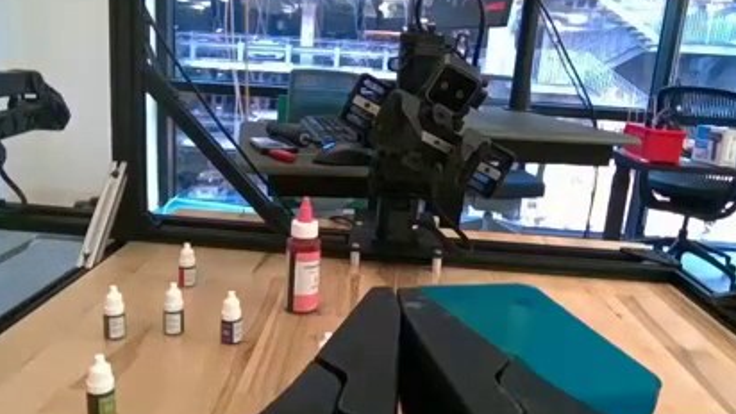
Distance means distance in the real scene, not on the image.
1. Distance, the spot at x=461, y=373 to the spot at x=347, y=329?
About 0.8 in.
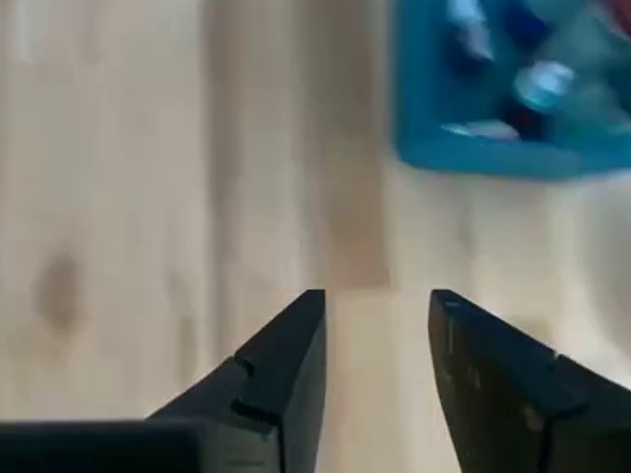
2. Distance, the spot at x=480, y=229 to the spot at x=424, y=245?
About 1.2 in.
